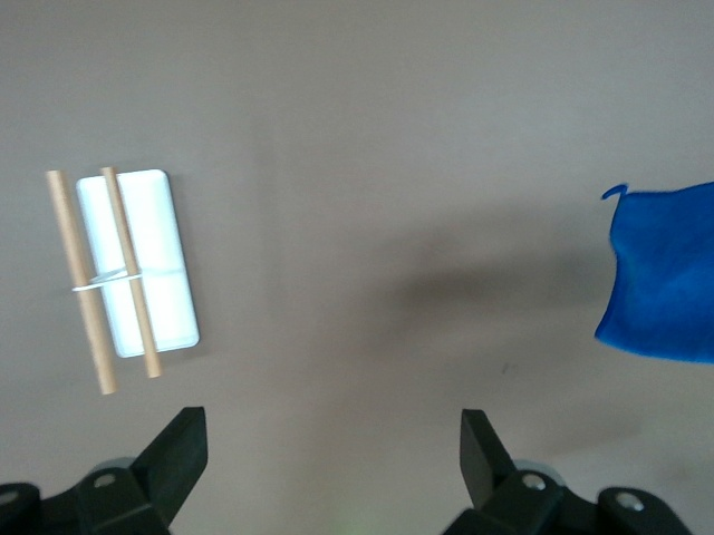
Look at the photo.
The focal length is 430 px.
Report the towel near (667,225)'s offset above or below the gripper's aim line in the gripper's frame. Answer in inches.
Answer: It's 3in up in the gripper's frame.
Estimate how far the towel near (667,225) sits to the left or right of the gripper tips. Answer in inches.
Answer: Close to 11in right.
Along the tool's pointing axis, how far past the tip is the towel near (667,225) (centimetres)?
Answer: Still 22cm.
